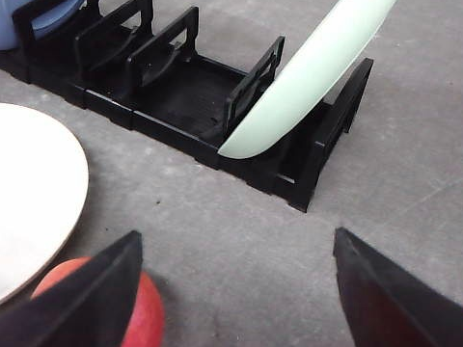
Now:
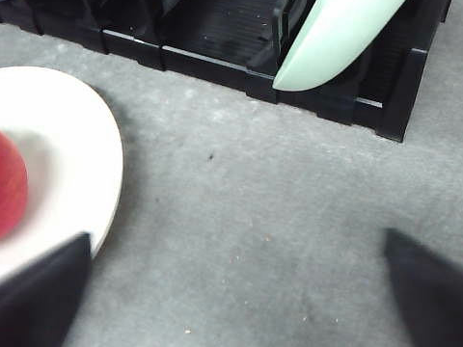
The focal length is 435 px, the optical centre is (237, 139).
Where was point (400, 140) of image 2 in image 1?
[305, 211]
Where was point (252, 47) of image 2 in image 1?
[205, 124]
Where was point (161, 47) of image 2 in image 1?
[133, 111]
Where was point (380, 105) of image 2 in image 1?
[293, 181]
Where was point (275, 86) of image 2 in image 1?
[218, 152]
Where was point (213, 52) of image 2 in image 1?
[174, 123]
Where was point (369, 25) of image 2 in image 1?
[287, 118]
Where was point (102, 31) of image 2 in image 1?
[86, 90]
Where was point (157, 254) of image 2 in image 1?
hidden
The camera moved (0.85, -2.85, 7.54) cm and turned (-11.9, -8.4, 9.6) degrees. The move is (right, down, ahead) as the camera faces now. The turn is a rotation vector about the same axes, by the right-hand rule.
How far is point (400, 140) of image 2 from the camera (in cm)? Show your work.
Match in image 1: (305, 211)
Lens distortion: small
With the camera's turn undone = (305, 211) rotated by (11.9, 8.4, -9.6) degrees = (375, 103)
Disparity in y = 103 - 140 = -37 px
Pixels from centre = 103 - 139 = -36 px
Depth = (focal length * move down - pixels from centre * move ahead) / disparity = (435 * (-2.85) - (-36) * 7.54) / (-37) = (-1239.75 - (-271.44)) / (-37) = -968.31 / (-37) = 26.2 cm
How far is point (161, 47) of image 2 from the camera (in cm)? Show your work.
Match in image 1: (133, 111)
Lens distortion: small
With the camera's turn undone = (133, 111) rotated by (11.9, 8.4, -9.6) degrees = (185, 33)
Disparity in x = 185 - 161 = 24 px
Pixels from centre = 185 - 237 = -52 px
Depth = (focal length * move right - pixels from centre * move ahead) / disparity = (435 * 0.85 - (-52) * 7.54) / 24 = (369.75 - (-392.08)) / 24 = 761.83 / 24 = 31.7 cm
